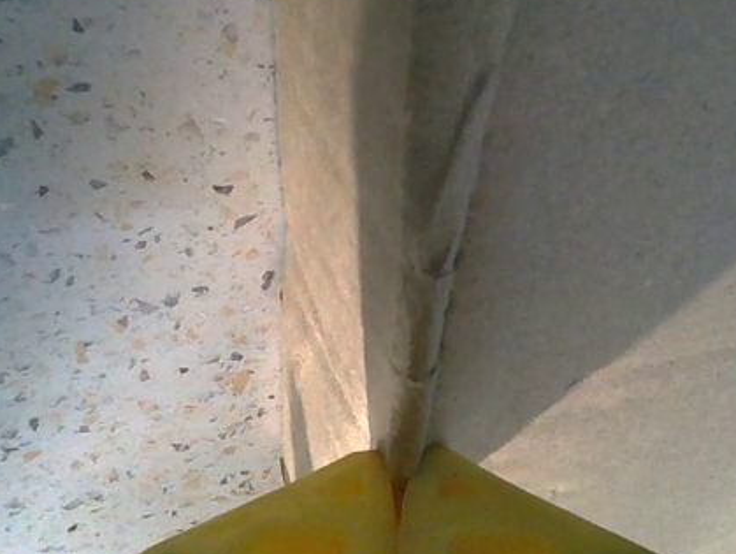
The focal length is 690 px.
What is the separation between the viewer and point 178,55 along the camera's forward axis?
9.2 centimetres

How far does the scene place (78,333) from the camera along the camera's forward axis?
0.112 m

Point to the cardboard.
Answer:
[432, 173]

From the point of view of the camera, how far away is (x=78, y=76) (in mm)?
88

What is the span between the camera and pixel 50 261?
102mm

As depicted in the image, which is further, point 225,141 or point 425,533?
point 225,141

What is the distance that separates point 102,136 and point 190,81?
1.4 cm

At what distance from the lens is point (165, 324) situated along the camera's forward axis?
119 mm

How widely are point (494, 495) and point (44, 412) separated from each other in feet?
0.264

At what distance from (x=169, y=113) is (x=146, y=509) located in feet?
0.293

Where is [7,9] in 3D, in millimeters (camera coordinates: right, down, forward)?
(-43, -32, 80)

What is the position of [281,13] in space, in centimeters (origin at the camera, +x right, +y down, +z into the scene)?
(-1.2, -3.6, 9.1)

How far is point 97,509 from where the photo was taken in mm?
139

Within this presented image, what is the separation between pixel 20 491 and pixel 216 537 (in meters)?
0.076

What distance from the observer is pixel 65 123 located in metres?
0.091

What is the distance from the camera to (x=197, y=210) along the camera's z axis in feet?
0.356

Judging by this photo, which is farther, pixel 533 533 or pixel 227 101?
pixel 227 101
